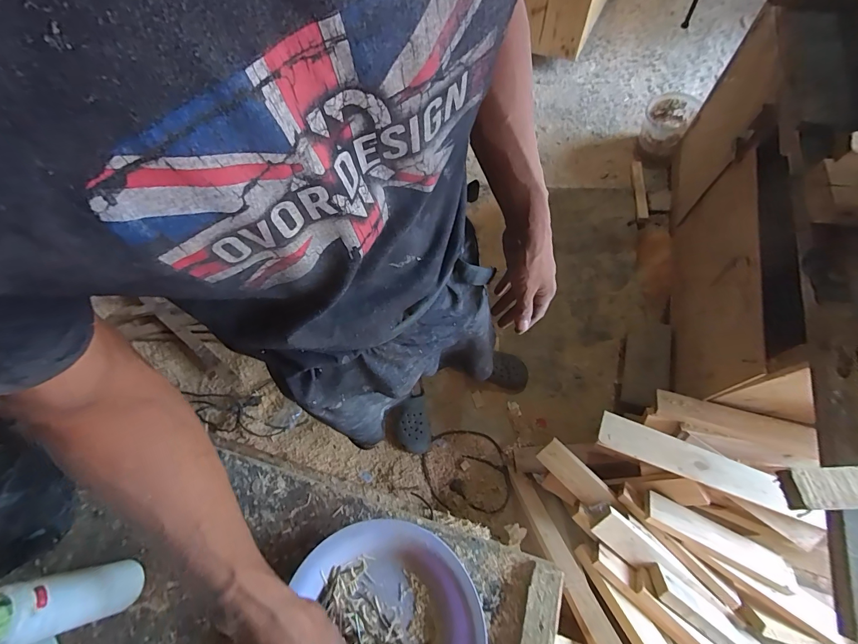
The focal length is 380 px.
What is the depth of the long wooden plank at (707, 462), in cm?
87.3
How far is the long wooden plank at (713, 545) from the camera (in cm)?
89.2
